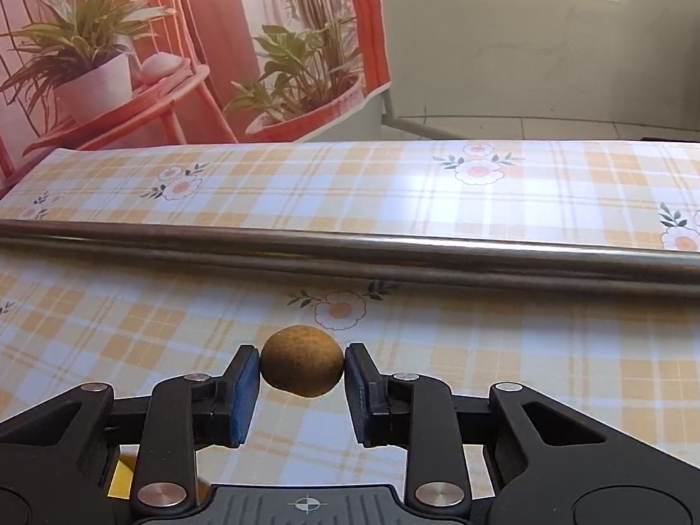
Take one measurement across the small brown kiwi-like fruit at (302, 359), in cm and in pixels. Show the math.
True size ≈ 2.1 cm
Opposite edges: (291, 393), (313, 326)
Apparent size = √((313 − 291)² + (393 − 326)²) = 71 px
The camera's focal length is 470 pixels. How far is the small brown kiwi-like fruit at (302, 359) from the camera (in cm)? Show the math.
Depth = focal length × true size ÷ apparent size = 470 × 2.1 ÷ 71 = 13.9 cm
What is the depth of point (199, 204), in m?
0.403
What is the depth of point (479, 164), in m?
0.354
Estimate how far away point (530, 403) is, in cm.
8.0
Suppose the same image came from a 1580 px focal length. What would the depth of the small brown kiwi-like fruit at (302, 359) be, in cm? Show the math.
Depth = focal length × true size ÷ apparent size = 1580 × 2.1 ÷ 71 = 46.7 cm
